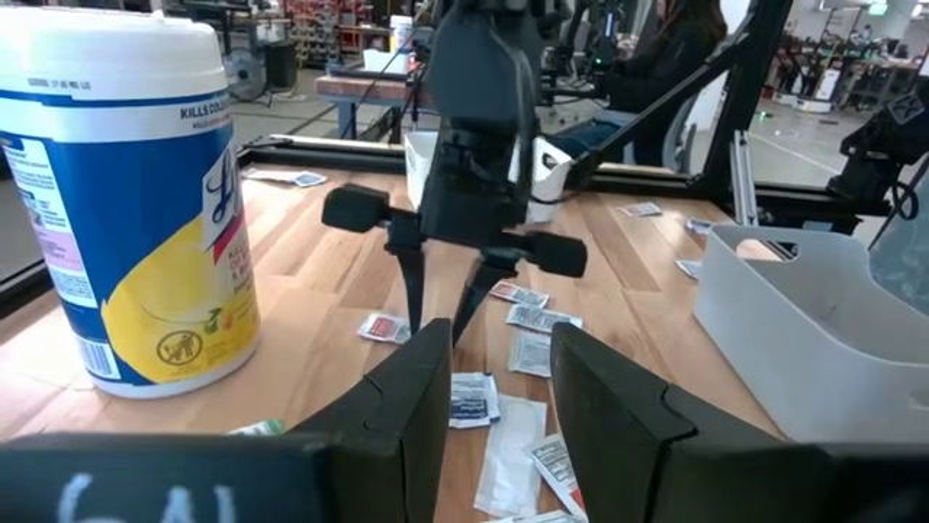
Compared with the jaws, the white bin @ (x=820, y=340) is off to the right.
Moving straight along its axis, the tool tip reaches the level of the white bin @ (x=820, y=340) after 14cm.
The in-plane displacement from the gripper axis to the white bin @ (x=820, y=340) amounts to 19cm right and 8cm down.
